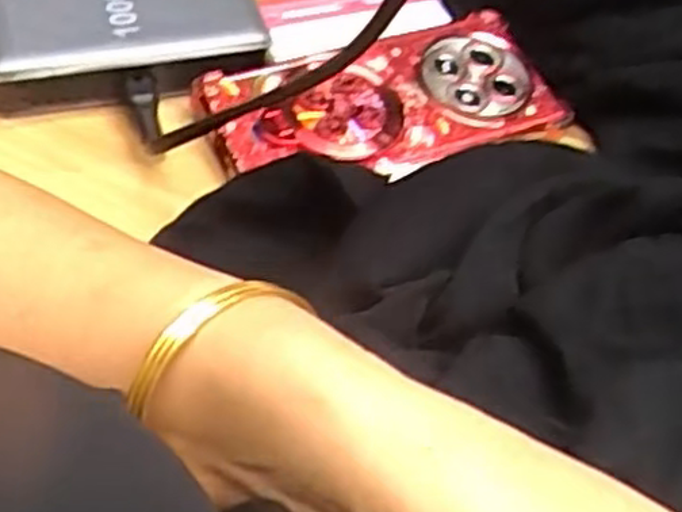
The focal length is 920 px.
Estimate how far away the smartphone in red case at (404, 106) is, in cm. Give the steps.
Opposite edges: (215, 148), (540, 75)
True span ≈ 15.2 cm
Span in the image = sqrt((540 - 215)^2 + (148 - 75)^2) = 333 px
Depth = focal length * true span / span in the image = 920 * 15.2 / 333 = 42.0 cm
